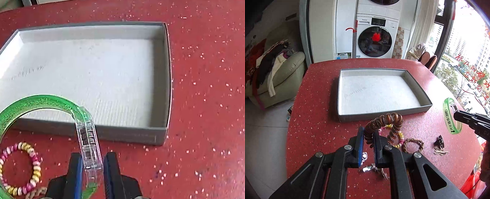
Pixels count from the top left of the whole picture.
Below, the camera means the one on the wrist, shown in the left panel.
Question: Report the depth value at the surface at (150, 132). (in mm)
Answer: 233 millimeters.

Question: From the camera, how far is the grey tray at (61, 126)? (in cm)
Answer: 25.1 centimeters.

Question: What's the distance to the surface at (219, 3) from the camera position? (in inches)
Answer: 18.5 inches.

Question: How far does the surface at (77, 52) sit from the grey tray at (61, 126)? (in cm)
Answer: 16.9 centimeters.

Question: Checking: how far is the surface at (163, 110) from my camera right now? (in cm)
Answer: 27.3 centimeters.

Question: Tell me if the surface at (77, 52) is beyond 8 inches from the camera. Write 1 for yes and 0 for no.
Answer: 1

